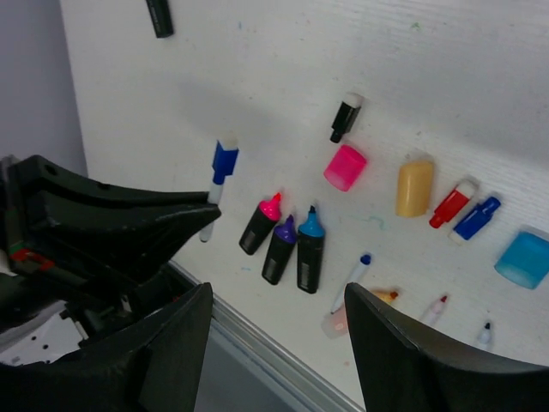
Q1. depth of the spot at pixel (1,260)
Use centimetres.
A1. The range from the camera to the spot at pixel (1,260) is 15.7 cm.

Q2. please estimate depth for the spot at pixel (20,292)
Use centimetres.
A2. Judging by eye, the spot at pixel (20,292) is 18.2 cm from the camera.

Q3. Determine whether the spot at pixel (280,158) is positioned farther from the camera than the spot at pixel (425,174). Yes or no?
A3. yes

